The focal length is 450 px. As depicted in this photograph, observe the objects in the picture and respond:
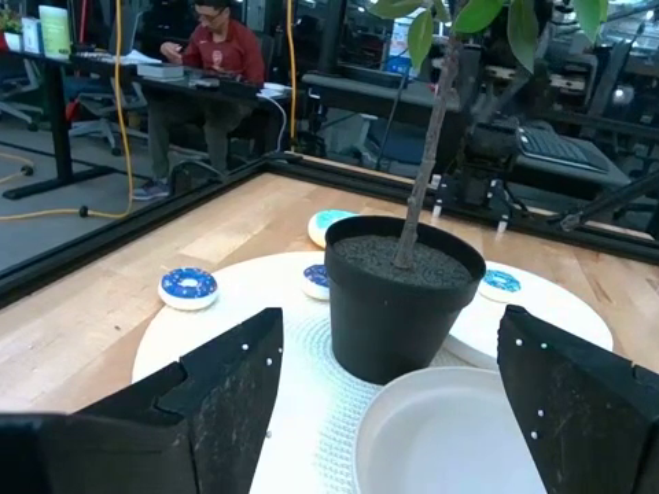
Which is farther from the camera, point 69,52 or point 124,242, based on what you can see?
point 69,52

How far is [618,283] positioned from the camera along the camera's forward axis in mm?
587

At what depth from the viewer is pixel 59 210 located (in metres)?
2.416

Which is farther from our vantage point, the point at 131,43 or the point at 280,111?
the point at 131,43

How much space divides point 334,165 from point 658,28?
340.5 centimetres

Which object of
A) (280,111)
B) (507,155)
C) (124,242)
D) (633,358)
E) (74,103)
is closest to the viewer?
(633,358)

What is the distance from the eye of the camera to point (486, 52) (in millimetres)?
481

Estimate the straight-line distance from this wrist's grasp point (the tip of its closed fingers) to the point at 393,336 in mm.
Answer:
208

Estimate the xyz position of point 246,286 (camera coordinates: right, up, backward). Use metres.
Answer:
(-0.080, -0.038, -0.438)

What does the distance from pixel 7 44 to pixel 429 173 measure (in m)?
2.670

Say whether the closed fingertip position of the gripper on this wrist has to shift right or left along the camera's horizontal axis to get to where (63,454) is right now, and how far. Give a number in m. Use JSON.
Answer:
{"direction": "left", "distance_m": 0.037}

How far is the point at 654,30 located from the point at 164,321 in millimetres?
3882

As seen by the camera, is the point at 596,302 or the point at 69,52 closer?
the point at 596,302

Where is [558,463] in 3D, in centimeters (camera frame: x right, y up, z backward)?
(4.3, -4.1, -8.0)

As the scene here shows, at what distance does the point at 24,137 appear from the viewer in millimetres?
3427

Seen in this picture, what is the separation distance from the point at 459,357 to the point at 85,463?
0.372 meters

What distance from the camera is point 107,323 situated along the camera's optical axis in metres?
0.365

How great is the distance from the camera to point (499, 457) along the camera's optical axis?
284 millimetres

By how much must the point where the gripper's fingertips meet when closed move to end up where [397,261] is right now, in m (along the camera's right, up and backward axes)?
(0.036, 0.009, -0.229)

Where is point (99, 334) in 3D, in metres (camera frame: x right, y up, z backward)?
(-0.177, -0.068, -0.351)

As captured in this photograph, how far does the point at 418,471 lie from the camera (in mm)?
267

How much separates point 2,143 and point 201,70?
80.22 inches

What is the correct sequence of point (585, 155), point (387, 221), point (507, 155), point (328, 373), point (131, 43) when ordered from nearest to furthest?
1. point (328, 373)
2. point (387, 221)
3. point (507, 155)
4. point (585, 155)
5. point (131, 43)

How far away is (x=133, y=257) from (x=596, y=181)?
0.799 m

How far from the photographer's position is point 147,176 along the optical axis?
2970 mm

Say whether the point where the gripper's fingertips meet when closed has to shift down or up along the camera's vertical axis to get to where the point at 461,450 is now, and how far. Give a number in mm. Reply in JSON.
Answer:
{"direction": "down", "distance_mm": 114}

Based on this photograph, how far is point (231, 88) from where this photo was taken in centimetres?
197.9
